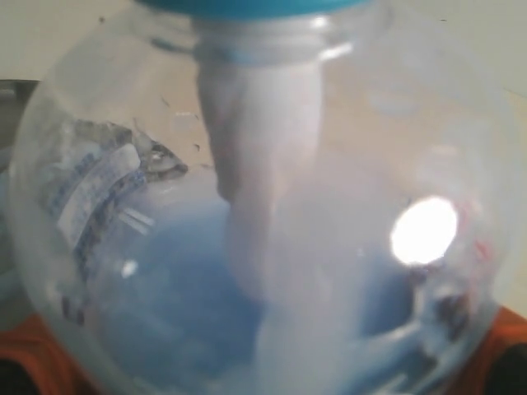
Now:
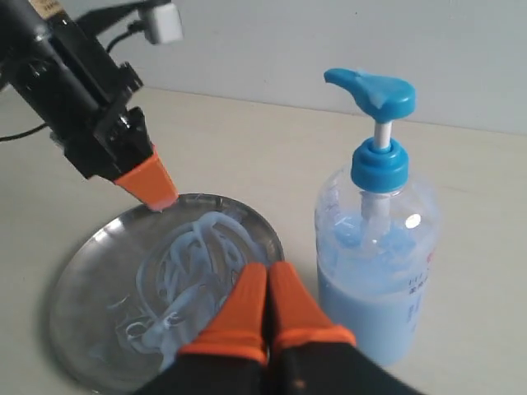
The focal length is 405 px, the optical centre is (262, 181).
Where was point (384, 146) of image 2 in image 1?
out of view
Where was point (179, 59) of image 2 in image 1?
out of view
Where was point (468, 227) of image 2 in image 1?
[510, 241]
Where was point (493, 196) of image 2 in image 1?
out of view
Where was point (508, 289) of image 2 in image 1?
out of view
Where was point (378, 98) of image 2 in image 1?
out of view
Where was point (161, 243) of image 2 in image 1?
out of view
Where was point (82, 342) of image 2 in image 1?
out of view
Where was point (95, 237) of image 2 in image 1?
out of view
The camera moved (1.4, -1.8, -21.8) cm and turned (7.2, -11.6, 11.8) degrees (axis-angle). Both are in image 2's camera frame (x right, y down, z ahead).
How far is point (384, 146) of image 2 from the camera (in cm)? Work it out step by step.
Same point in image 1: out of view, so can't triangulate
Estimated depth ≈ 24.8 cm
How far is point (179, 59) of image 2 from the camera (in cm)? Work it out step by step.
Same point in image 1: out of view, so can't triangulate
Estimated depth ≈ 75.3 cm
